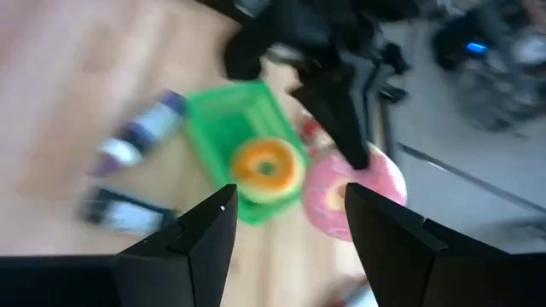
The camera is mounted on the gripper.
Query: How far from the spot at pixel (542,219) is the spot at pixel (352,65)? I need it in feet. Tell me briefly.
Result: Going straight from the spot at pixel (352,65) to the spot at pixel (542,219) covers 11.0 feet.
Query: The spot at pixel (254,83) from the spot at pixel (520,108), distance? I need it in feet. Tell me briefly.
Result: The distance from the spot at pixel (254,83) to the spot at pixel (520,108) is 11.9 feet.
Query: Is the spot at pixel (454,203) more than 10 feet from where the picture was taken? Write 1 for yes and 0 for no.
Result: 0
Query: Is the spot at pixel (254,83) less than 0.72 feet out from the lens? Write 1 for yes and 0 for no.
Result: 0
